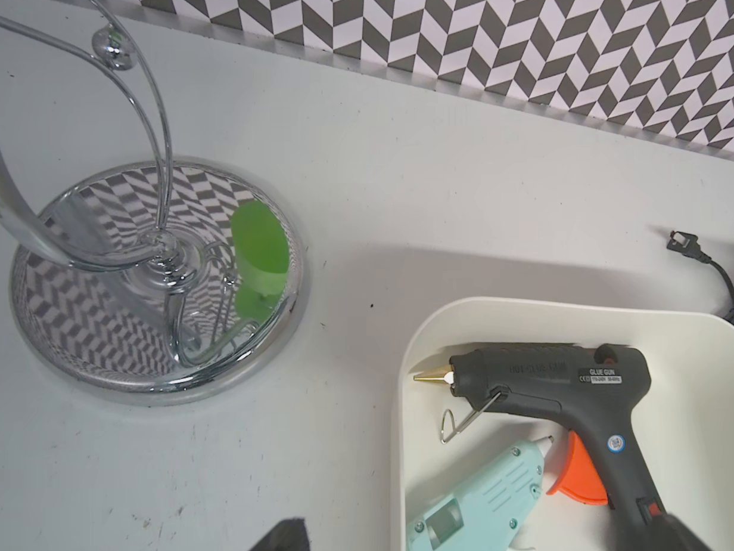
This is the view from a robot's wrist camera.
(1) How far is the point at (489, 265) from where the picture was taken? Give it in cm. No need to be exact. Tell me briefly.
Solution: From where the picture was taken, the point at (489, 265) is about 33 centimetres away.
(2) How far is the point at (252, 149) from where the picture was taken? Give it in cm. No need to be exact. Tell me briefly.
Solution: From where the picture was taken, the point at (252, 149) is about 34 centimetres away.
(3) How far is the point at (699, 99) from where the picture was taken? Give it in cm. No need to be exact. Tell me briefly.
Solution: From where the picture was taken, the point at (699, 99) is about 39 centimetres away.
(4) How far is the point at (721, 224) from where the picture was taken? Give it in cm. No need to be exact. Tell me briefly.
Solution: From where the picture was taken, the point at (721, 224) is about 38 centimetres away.
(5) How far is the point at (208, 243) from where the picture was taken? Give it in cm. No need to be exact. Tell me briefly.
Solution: From where the picture was taken, the point at (208, 243) is about 29 centimetres away.
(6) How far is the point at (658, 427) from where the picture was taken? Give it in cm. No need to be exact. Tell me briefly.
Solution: From where the picture was taken, the point at (658, 427) is about 27 centimetres away.
